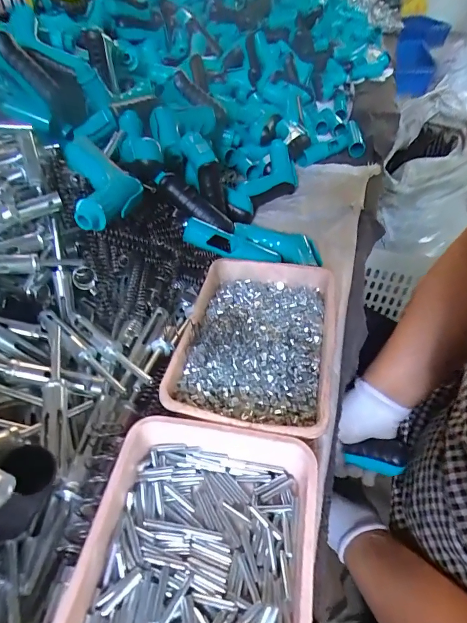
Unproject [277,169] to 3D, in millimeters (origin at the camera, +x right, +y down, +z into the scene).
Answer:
(71, -232, 612)

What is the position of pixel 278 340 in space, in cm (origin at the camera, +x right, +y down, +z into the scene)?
(4.4, 2.8, 36.5)

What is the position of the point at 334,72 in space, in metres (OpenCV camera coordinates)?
(0.266, -0.630, 0.987)

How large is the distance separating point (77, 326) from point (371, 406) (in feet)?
1.131

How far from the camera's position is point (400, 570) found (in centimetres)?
35.3

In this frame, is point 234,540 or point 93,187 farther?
point 93,187

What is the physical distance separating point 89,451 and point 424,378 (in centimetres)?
36.1

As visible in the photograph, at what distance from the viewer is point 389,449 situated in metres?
0.440

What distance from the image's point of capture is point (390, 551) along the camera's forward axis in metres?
0.375

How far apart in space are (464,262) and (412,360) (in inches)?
4.91

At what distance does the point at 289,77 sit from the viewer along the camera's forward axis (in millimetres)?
952

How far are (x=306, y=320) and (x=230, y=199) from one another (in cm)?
24.3

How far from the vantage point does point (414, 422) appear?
477mm

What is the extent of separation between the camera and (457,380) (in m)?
0.469

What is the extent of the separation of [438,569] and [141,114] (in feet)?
2.133

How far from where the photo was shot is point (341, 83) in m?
0.970

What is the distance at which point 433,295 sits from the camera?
17.05 inches

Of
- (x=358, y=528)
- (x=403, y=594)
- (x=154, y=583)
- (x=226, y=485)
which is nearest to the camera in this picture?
(x=154, y=583)

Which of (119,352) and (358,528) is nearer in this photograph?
(119,352)

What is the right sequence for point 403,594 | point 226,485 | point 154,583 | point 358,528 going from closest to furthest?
point 154,583 → point 226,485 → point 403,594 → point 358,528

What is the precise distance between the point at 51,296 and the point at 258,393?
244 mm

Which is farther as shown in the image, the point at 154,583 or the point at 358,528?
the point at 358,528

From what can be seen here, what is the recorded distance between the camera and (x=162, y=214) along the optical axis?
46.7cm
